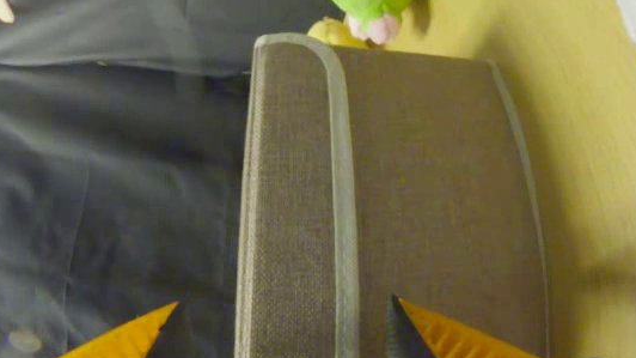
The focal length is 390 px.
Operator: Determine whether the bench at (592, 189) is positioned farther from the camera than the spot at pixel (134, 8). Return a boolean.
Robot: False
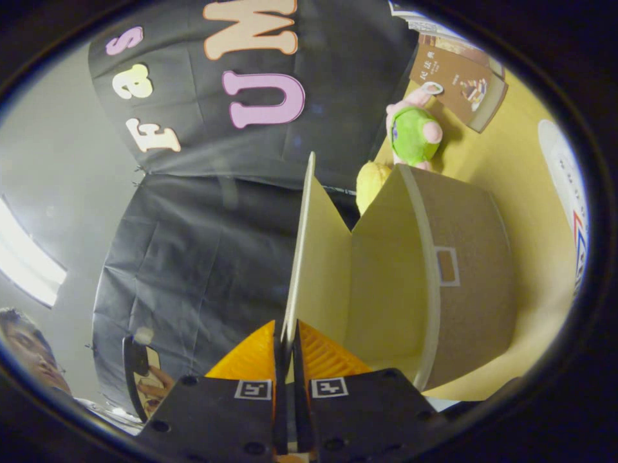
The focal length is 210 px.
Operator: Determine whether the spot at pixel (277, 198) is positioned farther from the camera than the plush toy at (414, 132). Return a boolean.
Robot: True
